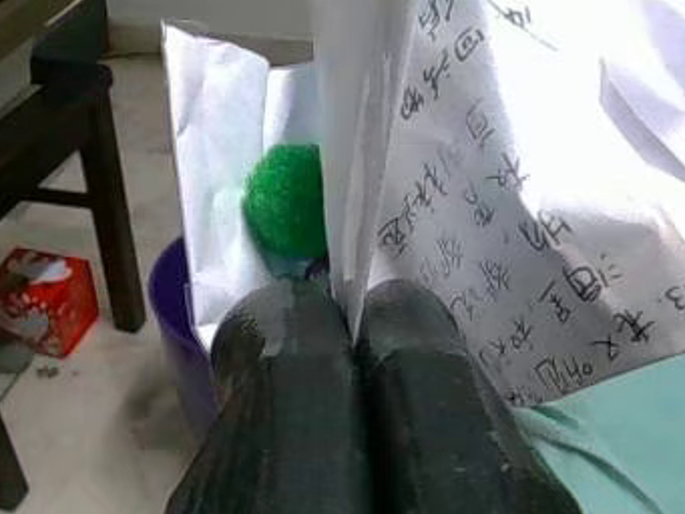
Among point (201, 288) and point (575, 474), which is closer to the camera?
point (201, 288)

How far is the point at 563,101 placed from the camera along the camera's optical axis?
0.360 ft

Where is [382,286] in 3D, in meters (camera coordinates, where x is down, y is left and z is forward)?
(0.004, -0.005, 0.101)

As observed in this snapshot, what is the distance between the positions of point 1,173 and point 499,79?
87.1 cm

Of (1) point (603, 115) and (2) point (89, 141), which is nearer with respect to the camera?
(1) point (603, 115)

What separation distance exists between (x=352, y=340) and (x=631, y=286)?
0.04m

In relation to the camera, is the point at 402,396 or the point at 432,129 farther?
the point at 432,129

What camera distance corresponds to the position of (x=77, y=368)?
1233 mm

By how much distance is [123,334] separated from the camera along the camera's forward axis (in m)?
1.30

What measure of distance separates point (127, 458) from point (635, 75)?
107.6 centimetres

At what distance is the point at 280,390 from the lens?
66 millimetres

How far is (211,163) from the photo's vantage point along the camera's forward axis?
0.12 metres

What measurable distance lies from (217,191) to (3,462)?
987mm

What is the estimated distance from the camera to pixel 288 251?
0.12 meters

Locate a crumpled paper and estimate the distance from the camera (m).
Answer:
(513, 147), 0.104 m

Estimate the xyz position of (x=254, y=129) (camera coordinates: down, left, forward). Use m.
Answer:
(-0.020, 0.014, 0.131)

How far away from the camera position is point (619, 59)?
0.403 feet

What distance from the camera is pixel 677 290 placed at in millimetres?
104
